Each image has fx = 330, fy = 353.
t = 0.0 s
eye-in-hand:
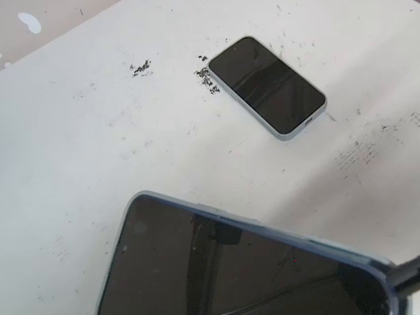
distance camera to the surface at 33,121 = 47.4 centimeters
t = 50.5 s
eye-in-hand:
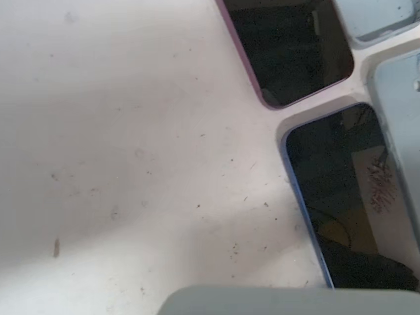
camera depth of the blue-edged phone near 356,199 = 19.7 centimeters
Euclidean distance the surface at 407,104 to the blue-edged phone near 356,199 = 8.2 centimeters
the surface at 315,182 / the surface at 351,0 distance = 12.2 centimeters
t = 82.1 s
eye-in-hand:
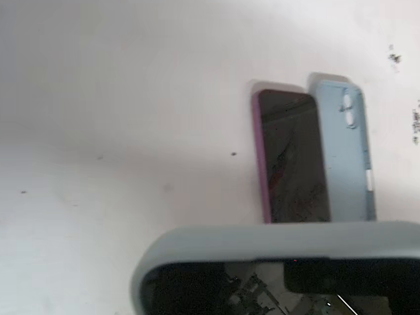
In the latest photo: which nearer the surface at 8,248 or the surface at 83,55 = the surface at 8,248
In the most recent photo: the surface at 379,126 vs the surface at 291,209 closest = the surface at 291,209
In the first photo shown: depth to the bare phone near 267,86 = 39.4 centimeters
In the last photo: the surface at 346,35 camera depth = 35.4 centimeters
